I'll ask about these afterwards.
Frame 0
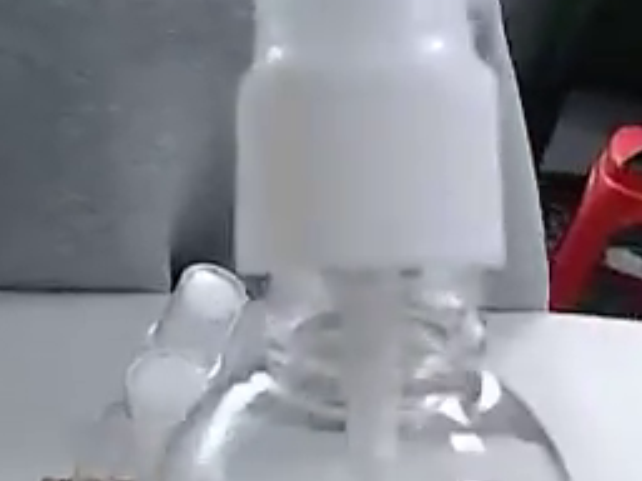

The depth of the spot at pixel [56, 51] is 17.7 in.
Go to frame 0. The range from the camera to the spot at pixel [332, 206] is 3.6 in.
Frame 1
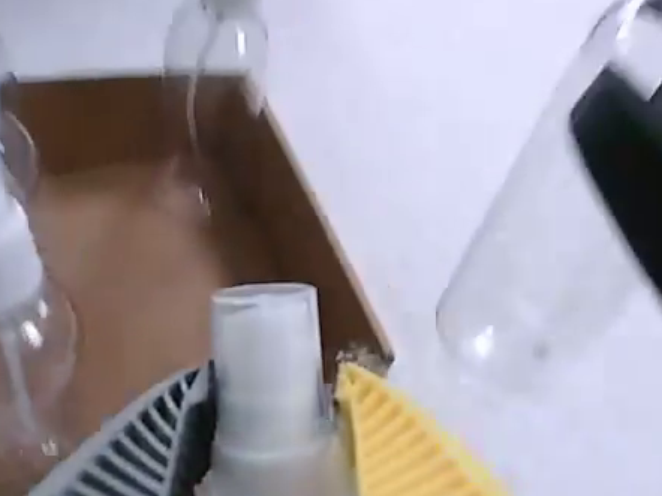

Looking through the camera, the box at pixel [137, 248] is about 12.1 in away.
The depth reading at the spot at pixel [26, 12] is 14.5 in.
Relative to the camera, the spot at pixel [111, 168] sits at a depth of 13.0 in.
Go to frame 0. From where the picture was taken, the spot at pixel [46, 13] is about 17.2 in away.
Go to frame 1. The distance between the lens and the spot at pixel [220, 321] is 4.8 in.
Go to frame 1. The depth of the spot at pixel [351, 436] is 4.6 in.
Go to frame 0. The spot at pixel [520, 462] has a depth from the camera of 3.9 in.
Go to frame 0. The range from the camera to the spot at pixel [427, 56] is 3.6 in.
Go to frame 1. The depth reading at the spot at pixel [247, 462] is 4.7 in.
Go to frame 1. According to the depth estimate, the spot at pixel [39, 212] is 12.2 in from the camera.
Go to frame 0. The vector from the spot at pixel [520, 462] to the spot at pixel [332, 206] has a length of 1.2 in.
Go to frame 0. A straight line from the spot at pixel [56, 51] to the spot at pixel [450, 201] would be 15.0 in long.
